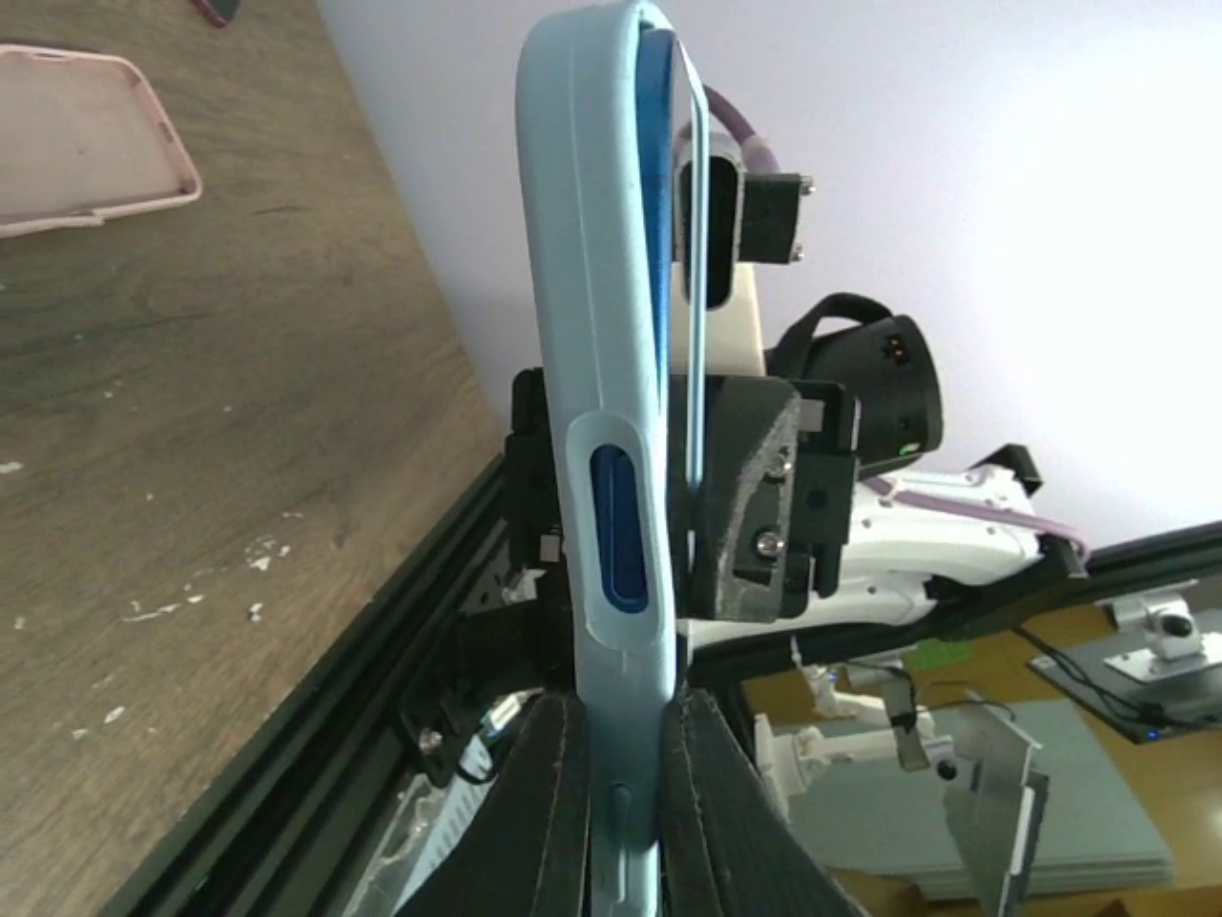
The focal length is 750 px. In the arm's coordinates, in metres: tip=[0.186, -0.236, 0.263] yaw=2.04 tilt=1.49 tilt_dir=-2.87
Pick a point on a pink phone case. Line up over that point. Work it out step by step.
Pink phone case: pixel (90, 151)
Going straight down, the gripper lands: left of the image
Error right in the image ≈ -0.092 m (as if seen from straight overhead; perspective puts the point's pixel right of the landing spot)
Error up in the image ≈ 0.328 m
Image right, in the arm's axes = (cos(yaw), sin(yaw)) = (cos(2.04), sin(2.04)) = (-0.452, 0.892)
Image up, in the arm's axes = (-sin(yaw), cos(yaw)) = (-0.892, -0.452)
Move = error right × image right + error up × image up = -0.092 × (-0.452, 0.892) + 0.328 × (-0.892, -0.452) = (-0.251, -0.230) m
New position = tip + move = (0.186, -0.236) + (-0.251, -0.230) = (-0.065, -0.466) m
Distance to move = √((-0.251)² + (-0.230)²) = 0.340 m
Lined up to begin with (within 0.02 m)? 0.340 ≥ 0.02, so no
